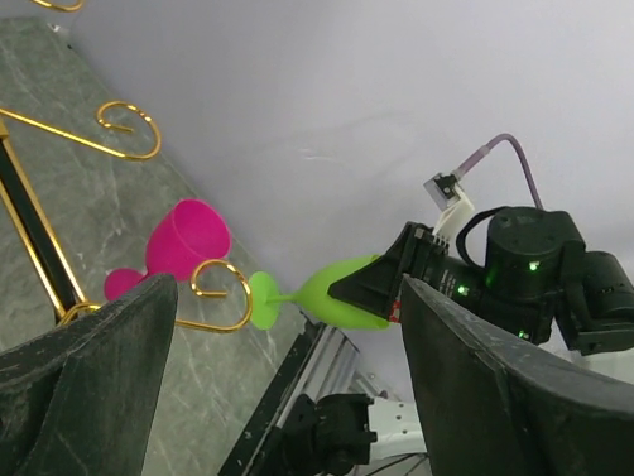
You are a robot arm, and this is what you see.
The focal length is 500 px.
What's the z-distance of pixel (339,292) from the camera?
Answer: 53.3 centimeters
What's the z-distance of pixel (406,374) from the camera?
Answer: 95.5 centimeters
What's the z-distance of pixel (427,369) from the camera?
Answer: 12.5 centimeters
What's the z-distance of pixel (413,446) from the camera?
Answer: 61.6 centimeters
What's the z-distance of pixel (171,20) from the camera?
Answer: 78.8 centimeters
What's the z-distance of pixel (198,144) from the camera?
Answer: 86.8 centimeters
